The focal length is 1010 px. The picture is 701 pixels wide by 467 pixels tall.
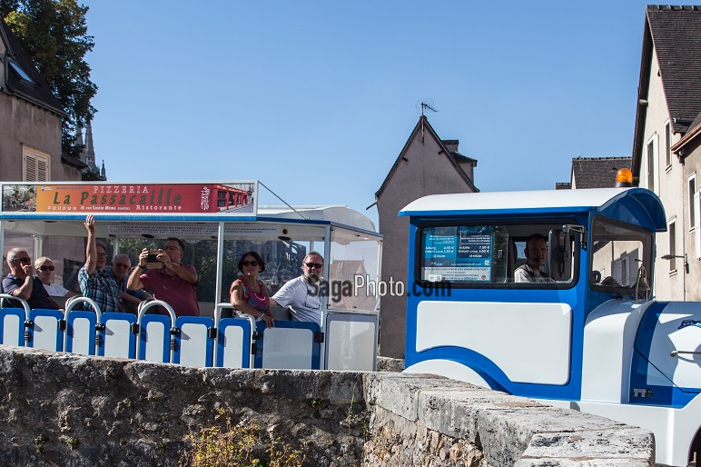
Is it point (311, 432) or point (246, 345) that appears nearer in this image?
point (311, 432)

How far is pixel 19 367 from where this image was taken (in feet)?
22.7

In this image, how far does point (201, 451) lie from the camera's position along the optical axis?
631 centimetres

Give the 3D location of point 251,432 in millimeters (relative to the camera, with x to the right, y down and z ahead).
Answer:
(-611, 1233, 6239)

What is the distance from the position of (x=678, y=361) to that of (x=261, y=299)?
4.02 metres

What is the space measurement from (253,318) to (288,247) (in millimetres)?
1005

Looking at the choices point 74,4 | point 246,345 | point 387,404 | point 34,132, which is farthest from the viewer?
point 74,4

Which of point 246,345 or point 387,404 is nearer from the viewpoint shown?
point 387,404

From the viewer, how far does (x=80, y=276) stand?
33.1 ft

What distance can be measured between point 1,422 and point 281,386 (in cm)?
213

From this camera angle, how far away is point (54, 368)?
6.81m

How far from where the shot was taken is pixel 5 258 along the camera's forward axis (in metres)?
11.4

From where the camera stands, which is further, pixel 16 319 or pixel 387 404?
pixel 16 319

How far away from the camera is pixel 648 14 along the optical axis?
25.0 metres

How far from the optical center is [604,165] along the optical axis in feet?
112

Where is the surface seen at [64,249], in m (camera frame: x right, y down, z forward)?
(-3.28, 0.19, 11.74)

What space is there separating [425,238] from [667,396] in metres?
2.38

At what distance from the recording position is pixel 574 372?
7.75 metres

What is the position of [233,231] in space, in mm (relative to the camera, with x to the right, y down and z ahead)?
(-1167, -18, 10186)

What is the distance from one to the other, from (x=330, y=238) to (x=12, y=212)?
3.75m

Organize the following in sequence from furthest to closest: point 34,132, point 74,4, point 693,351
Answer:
point 74,4 > point 34,132 > point 693,351

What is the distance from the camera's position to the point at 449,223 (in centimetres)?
841

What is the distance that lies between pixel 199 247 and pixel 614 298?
4.33 m
